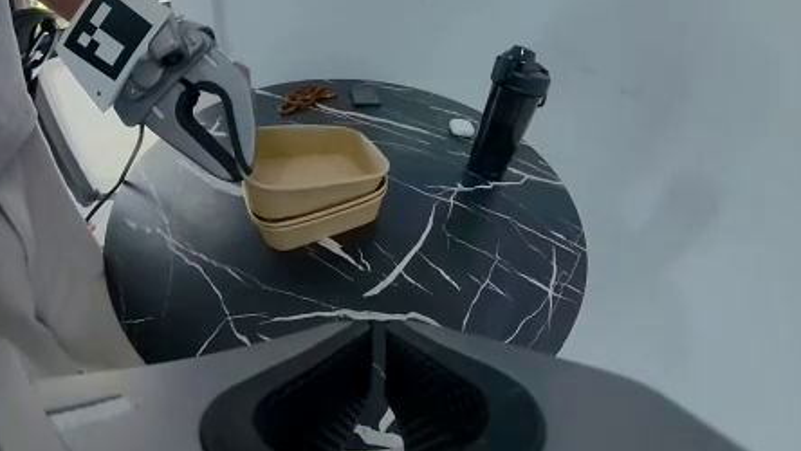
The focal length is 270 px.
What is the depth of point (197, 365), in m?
0.06
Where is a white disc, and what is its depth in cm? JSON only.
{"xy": [460, 127], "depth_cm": 55.7}
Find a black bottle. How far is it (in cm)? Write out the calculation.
Pixel: (504, 112)
Edge pixels: (484, 107), (530, 120)
Apparent size = √((530 − 484)² + (120 − 107)²) = 48 px
Real size ≈ 7.2 cm
Depth = focal length × real size ÷ apparent size = 270 × 7.2 ÷ 48 = 40.5 cm
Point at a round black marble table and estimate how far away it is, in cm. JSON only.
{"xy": [493, 258], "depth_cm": 32.5}
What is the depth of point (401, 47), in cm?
72.9
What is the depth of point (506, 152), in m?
0.42
